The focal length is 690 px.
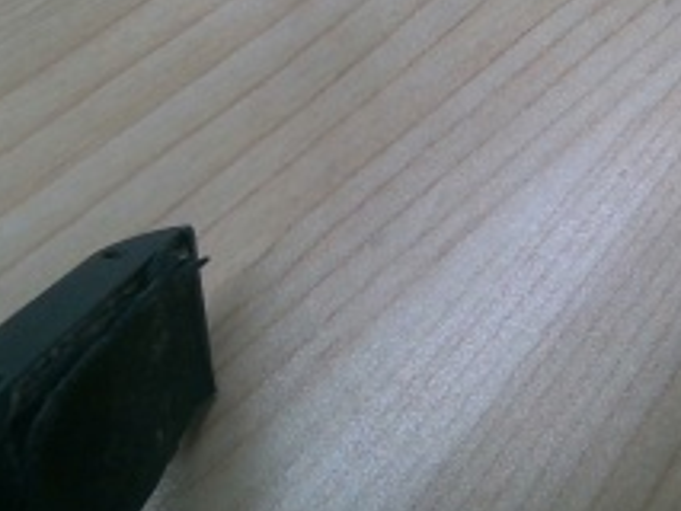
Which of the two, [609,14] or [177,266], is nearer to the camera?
[177,266]

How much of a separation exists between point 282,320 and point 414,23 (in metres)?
0.058

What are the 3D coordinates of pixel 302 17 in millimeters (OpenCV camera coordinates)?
(-7, -43, 126)

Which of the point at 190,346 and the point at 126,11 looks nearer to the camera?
the point at 190,346

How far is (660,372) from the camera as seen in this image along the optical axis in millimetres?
92

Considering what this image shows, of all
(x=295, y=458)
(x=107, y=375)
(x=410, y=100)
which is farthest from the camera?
(x=410, y=100)

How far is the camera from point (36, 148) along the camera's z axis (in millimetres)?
122

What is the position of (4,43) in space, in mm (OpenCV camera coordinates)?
(-60, -39, 133)

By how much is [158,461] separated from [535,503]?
46 millimetres

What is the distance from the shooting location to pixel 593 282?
9.8 cm

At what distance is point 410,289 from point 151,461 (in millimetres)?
42

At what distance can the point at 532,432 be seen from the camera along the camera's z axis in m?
0.092

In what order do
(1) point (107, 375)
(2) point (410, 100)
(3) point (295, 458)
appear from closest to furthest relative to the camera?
(1) point (107, 375) < (3) point (295, 458) < (2) point (410, 100)

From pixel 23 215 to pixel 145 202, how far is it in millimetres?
19

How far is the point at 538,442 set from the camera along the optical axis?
91 mm

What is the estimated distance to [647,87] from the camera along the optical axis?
0.110 meters

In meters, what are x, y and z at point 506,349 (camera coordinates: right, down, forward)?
(0.024, 0.013, 0.097)

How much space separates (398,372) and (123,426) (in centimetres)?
3.8

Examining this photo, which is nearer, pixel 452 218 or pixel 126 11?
pixel 452 218

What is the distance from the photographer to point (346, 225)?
10.8 centimetres

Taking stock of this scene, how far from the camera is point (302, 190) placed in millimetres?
112

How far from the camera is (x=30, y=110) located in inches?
4.94
